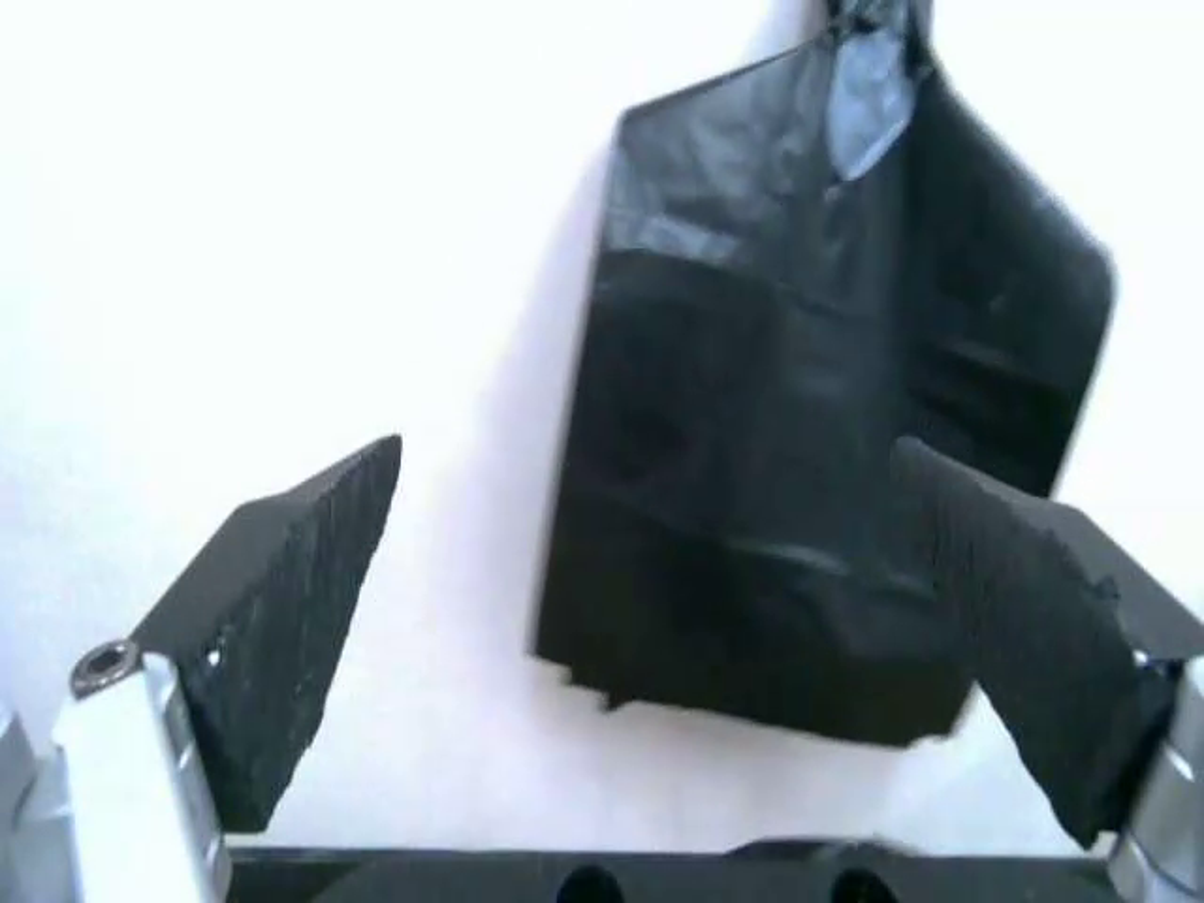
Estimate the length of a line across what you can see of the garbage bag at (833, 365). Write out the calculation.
Actual span ≈ 29.6 cm
Opposite edges: (587, 326), (1080, 405)
Span in pixels = √((1080 - 587)² + (405 - 326)²) = 499 px
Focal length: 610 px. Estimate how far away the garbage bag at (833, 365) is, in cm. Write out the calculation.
Distance = focal length × actual span / span in pixels = 610 × 29.6 / 499 = 36.2 cm
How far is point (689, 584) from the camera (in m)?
0.411
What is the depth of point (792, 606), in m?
0.416
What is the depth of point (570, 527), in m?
0.398
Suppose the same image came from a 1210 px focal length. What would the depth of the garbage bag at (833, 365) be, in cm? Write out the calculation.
Distance = focal length × actual span / span in pixels = 1210 × 29.6 / 499 = 71.8 cm
